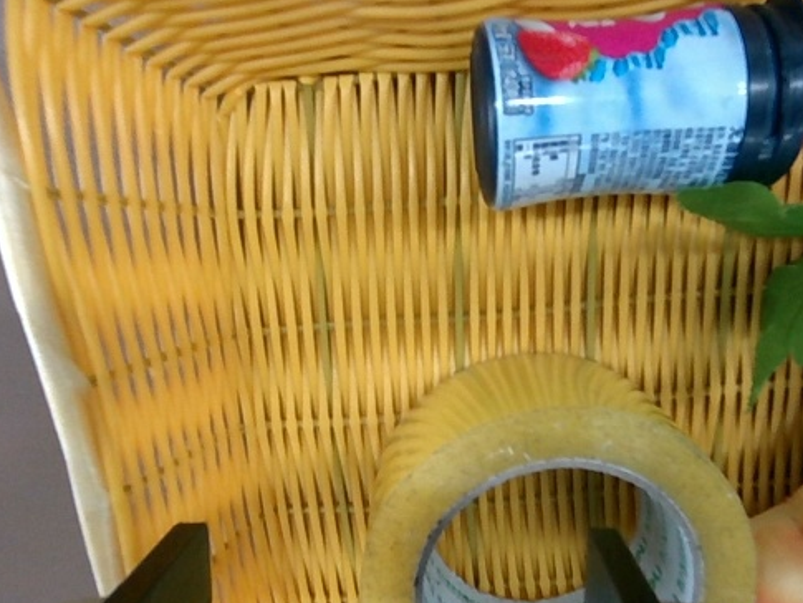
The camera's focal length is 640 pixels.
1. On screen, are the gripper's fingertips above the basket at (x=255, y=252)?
No
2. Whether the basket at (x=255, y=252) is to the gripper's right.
No
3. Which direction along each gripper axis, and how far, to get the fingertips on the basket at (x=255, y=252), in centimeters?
4.9 cm left, 7.3 cm up, 4.7 cm forward
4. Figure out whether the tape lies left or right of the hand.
Right
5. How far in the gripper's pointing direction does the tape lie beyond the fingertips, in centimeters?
0.6 cm
